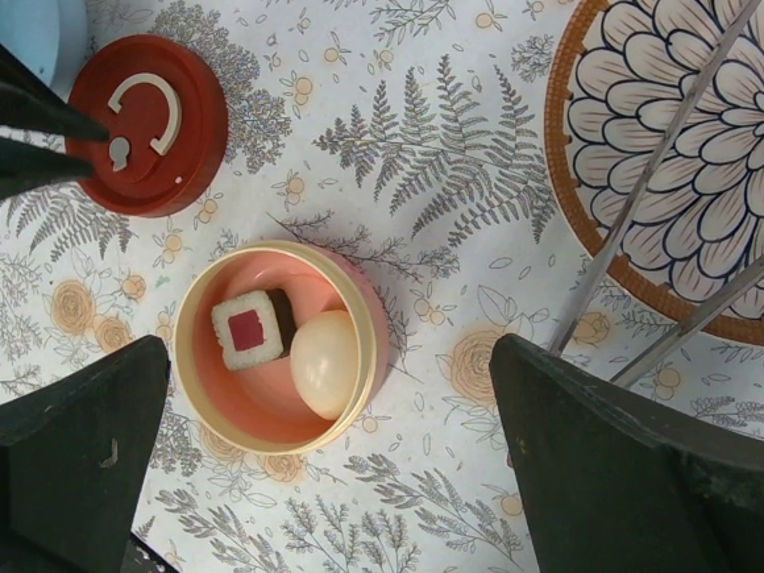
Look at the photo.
* **distance between the red lid seen at column 142, row 75 and the salmon-pink bowl seen at column 246, row 402 (centimetres):** 21.5
* **depth of the salmon-pink bowl (centimetres):** 33.4
* **farther one between the white egg and the red lid:** red lid
